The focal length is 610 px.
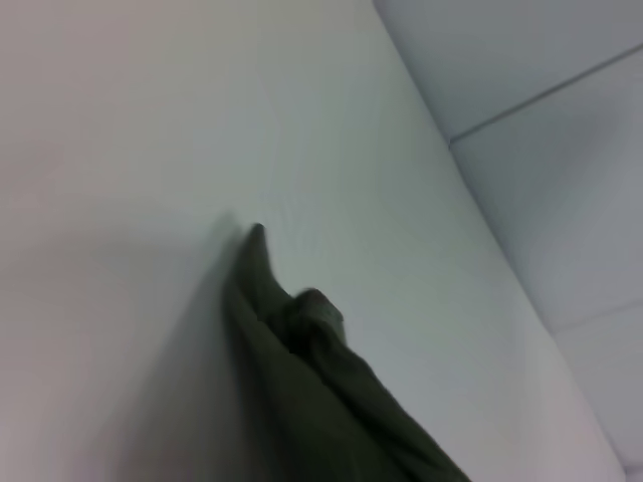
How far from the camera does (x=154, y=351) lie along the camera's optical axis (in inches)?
9.48

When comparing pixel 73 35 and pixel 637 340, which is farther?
pixel 637 340

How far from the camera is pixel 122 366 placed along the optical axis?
0.23 m

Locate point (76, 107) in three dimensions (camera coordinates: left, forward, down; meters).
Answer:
(0.100, 0.260, -0.058)

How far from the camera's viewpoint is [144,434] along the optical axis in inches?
8.68

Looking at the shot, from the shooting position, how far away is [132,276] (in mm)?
250

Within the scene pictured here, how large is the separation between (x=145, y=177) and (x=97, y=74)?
5.1 cm

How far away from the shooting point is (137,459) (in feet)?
0.70

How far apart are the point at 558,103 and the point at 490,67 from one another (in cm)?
10.7

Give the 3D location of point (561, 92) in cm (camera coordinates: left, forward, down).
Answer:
(-33.9, 85.1, -21.0)

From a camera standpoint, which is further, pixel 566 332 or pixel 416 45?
pixel 566 332

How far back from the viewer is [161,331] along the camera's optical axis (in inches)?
9.78

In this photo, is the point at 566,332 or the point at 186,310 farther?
the point at 566,332

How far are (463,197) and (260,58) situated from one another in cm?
51.8

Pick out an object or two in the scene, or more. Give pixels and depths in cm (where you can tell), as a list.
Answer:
- worktop [152,151]: 29.4 cm
- shirt [312,373]

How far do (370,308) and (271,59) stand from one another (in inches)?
8.13

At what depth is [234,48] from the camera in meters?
0.42

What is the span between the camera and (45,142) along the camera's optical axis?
23.7 centimetres
